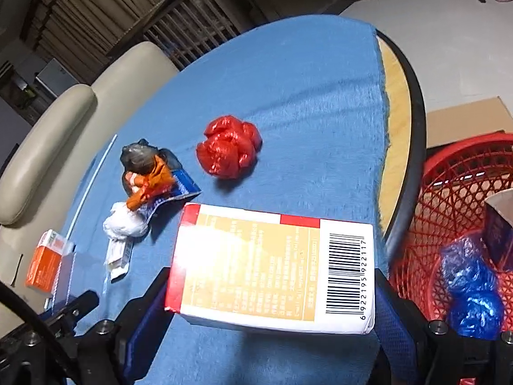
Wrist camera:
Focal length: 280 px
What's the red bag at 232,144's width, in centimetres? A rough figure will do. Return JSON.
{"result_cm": 5}
